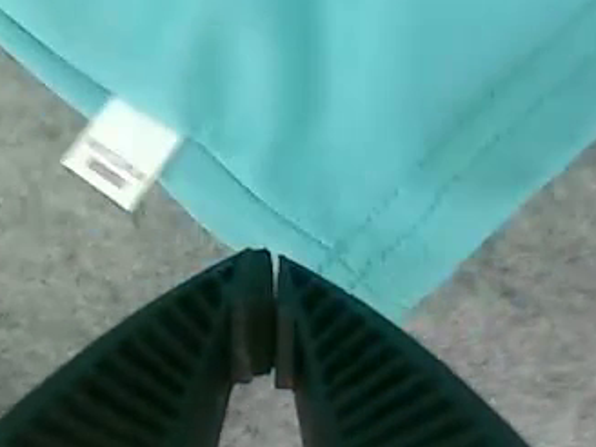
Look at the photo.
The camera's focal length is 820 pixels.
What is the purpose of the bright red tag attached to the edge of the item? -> The tag is white rather than red, and its purpose cannot be determined with certainty from the photo.
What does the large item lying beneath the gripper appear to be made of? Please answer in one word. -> Fabric
What's the depth to the small white tag at <120, 153>? Use centimeters. Leave out the unit. -> 16.2
Estimate the camera's range to point <317, 26>. Use centimeters. Leave out the unit. -> 14.2
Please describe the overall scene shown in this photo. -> A turquoise piece of cloth with stitched hems lies on a mottled grey surface, with a small white tag protruding from its left edge. The dark, ribbed fingers of a gripper extend from the bottom of the view, with their tips close together near a corner of the cloth.
